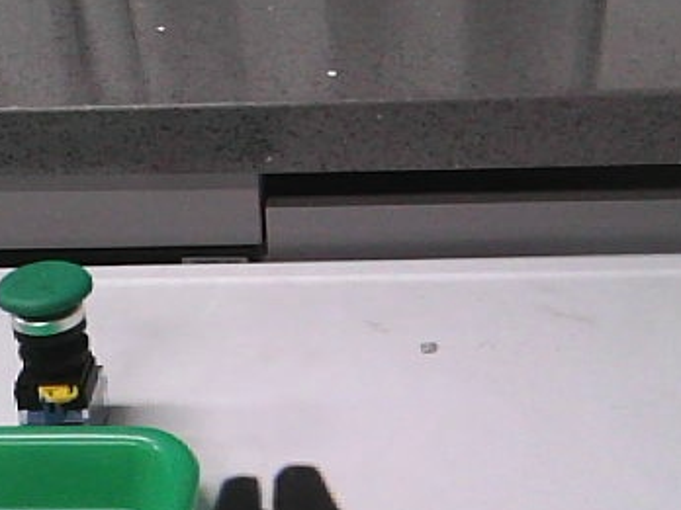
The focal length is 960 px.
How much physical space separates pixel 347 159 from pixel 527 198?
0.106 m

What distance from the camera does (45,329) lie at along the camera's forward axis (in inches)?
14.50

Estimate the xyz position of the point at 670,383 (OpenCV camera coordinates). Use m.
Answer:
(0.147, 0.058, 0.445)

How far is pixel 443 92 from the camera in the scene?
51.1cm

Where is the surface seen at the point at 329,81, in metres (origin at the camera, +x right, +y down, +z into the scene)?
(-0.006, -0.096, 0.536)

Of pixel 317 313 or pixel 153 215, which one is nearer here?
pixel 317 313

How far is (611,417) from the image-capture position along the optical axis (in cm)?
42.3

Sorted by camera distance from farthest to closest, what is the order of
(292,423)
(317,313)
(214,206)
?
(214,206) → (317,313) → (292,423)

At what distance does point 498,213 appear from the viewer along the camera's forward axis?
21.62 inches

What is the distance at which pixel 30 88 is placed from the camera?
53.0 centimetres

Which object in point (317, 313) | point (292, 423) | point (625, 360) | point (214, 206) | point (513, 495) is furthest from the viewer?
point (214, 206)

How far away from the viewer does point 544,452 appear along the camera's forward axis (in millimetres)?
403

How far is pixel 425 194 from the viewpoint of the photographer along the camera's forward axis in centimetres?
54.8

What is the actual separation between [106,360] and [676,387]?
26.3 cm

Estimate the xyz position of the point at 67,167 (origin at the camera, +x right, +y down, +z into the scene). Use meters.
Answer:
(-0.147, -0.048, 0.512)

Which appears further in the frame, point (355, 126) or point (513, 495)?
point (355, 126)

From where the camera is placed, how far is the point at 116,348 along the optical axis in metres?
0.472

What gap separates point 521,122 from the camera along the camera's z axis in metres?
0.506

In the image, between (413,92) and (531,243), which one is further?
(531,243)

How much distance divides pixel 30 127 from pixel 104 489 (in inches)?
8.72

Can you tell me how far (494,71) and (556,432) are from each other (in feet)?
0.719

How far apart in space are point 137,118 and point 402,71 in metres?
0.151

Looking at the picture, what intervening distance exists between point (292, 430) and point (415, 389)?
63mm
